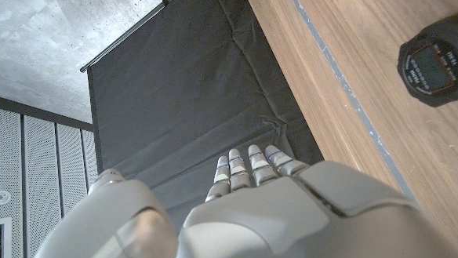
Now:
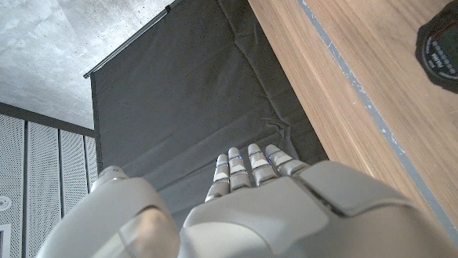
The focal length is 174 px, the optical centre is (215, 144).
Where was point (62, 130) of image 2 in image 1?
[59, 124]
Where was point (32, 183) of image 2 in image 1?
[31, 177]
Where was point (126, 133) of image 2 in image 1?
[125, 129]
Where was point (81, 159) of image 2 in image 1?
[78, 153]
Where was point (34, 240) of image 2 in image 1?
[34, 234]
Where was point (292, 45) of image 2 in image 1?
[289, 45]
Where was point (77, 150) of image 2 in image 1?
[75, 144]
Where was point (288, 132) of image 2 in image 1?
[284, 130]
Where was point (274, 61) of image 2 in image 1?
[271, 59]
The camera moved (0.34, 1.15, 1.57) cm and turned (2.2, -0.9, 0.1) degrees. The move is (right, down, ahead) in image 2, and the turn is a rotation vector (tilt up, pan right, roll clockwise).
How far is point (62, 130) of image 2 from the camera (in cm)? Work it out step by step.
Same point in image 1: (59, 124)
Lens distortion: small
With the camera's turn undone = (59, 124) rotated by (-2.2, 0.9, -0.1) degrees = (64, 131)
Disparity in x = 64 - 62 = 2 px, too small to triangulate
Depth by eye: about 142.0 cm
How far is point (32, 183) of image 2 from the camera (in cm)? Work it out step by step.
Same point in image 1: (31, 177)
Lens distortion: small
With the camera's turn undone = (31, 177) rotated by (-2.2, 0.9, -0.1) degrees = (35, 184)
Disparity in x = 35 - 32 = 3 px, too small to triangulate
Depth by eye: about 110.5 cm
